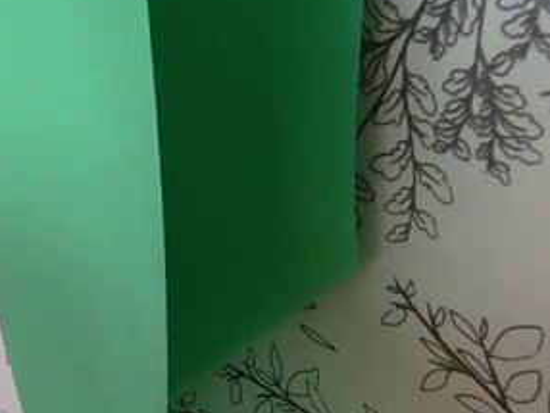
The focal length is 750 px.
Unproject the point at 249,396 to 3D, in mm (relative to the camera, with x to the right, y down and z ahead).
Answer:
(-4, 29, 114)

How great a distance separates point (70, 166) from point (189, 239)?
2.2 centimetres

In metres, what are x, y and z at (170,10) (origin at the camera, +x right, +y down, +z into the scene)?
(-0.010, -0.019, 0.074)

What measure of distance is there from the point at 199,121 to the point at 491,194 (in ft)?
0.097

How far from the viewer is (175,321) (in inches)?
3.38

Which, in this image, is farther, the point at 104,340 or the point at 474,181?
the point at 104,340

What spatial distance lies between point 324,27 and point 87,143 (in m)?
0.031

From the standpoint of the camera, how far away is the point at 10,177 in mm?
109

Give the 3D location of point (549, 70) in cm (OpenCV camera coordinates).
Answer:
(2.3, -1.1, 6.8)

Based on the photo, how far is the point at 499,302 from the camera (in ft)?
0.260

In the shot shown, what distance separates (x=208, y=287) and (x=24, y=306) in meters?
0.048

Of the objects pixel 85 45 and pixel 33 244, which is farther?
pixel 33 244

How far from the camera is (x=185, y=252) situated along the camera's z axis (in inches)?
3.27

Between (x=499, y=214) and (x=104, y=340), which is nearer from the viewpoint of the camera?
(x=499, y=214)

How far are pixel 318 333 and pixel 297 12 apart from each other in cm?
4.1

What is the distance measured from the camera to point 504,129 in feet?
0.238

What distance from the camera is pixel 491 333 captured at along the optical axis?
0.081 meters

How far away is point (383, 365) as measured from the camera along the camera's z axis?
0.093 metres

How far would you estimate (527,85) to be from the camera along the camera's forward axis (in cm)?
7.0

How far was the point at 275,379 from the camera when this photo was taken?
0.354ft
